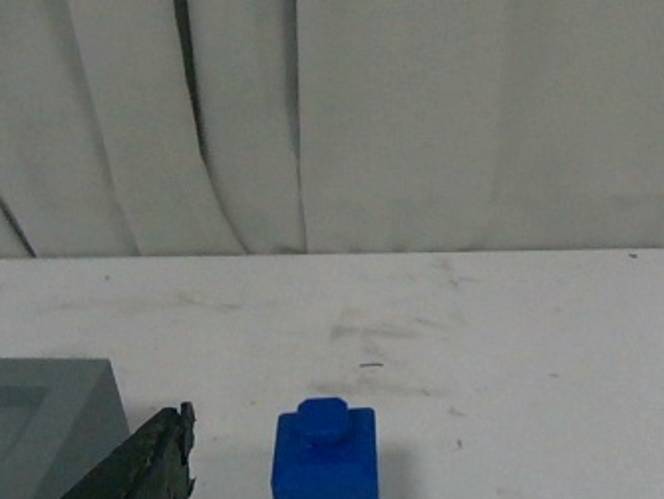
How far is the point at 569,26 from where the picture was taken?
1.594 ft

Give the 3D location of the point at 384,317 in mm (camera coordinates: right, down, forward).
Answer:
(37, 46, 544)

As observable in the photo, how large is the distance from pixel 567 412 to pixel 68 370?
273 mm

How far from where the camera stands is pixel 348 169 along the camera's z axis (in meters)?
0.563

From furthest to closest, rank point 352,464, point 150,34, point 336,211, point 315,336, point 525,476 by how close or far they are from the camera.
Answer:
point 336,211
point 315,336
point 150,34
point 525,476
point 352,464

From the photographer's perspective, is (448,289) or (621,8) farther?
(448,289)

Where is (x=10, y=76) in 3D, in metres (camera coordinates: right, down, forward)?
(-0.207, -0.113, 0.535)

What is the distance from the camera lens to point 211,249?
24.53 inches

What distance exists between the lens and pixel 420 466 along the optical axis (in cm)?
43.0

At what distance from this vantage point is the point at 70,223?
61.5 centimetres

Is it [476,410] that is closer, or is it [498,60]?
[476,410]

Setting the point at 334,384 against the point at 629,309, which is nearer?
the point at 334,384

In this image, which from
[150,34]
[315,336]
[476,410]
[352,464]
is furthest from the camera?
[315,336]

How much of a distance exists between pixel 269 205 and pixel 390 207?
89 mm

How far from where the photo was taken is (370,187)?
57.2 centimetres

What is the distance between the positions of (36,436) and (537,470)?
0.815 ft

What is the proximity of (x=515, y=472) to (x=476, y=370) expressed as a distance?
84 mm

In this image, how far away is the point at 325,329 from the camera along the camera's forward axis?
21.23 inches

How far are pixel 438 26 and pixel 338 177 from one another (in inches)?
5.20

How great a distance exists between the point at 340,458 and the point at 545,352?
21.2 cm

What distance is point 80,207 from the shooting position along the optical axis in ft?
1.983

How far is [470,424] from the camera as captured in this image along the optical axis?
45.4 centimetres

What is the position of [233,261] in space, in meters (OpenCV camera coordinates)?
(-0.074, 0.009, 0.621)
